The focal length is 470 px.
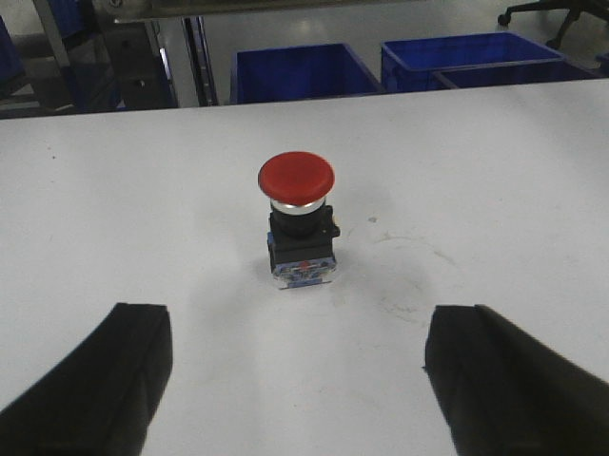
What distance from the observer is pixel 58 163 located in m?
0.362

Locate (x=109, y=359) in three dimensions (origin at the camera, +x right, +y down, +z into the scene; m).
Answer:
(-0.034, 0.026, 0.084)

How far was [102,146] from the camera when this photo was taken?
379 mm

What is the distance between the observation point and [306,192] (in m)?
0.211

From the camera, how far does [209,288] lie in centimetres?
26.2

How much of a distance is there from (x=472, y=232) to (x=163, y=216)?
198 millimetres

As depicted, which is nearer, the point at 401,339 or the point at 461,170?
the point at 401,339

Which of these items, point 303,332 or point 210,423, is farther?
point 303,332

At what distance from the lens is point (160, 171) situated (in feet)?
1.147

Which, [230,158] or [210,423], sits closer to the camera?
[210,423]

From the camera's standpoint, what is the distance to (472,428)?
8.4 cm

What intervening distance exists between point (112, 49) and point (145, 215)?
11.47 inches

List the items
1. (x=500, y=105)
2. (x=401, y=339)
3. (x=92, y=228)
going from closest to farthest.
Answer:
(x=401, y=339), (x=92, y=228), (x=500, y=105)

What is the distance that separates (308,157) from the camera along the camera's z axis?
22.8 cm

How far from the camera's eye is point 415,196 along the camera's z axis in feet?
1.050

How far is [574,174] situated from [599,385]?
0.967 feet

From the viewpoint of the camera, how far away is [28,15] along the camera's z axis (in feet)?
1.550

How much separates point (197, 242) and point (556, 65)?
1175 mm

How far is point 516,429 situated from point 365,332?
16.6cm

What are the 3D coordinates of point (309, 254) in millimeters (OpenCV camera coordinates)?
(3, 20, 237)

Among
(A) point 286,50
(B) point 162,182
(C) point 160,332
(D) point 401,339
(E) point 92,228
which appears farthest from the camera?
(A) point 286,50

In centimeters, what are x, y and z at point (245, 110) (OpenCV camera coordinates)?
(-5.1, -9.2, 41.9)

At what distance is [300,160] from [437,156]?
0.541 ft
